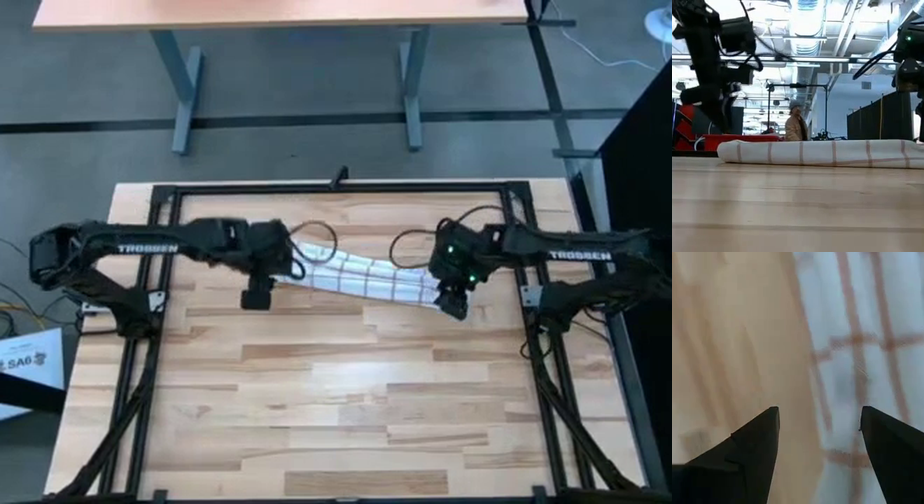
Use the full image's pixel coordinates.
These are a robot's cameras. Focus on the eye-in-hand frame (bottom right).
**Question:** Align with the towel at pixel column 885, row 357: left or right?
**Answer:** right

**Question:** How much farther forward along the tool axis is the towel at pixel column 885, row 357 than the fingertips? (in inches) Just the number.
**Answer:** 2

